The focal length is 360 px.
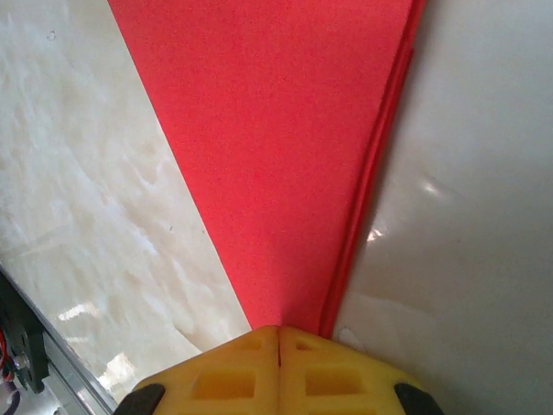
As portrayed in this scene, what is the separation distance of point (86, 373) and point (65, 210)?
0.105m

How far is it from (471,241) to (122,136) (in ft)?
0.362

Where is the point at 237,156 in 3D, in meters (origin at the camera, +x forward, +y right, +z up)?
(0.090, -0.010, 0.013)

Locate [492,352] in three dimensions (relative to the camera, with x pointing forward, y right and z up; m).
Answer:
(0.062, 0.037, -0.025)

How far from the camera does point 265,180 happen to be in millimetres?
86

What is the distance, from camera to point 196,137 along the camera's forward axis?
9.8 cm

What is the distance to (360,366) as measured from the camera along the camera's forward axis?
0.070 metres

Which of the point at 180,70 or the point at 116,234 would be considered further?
the point at 116,234

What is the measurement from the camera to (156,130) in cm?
11.0

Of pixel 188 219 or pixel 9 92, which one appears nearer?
pixel 188 219

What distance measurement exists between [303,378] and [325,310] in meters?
0.018

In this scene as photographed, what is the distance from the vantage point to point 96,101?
0.129 metres

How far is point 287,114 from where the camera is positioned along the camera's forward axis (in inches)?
3.04

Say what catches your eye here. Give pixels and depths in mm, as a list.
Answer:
- red paper [276,142]: 81 mm

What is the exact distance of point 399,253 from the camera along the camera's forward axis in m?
0.069

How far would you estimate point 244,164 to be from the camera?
0.292 feet

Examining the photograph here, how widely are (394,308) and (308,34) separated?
0.056 metres

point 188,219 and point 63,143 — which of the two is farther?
point 63,143
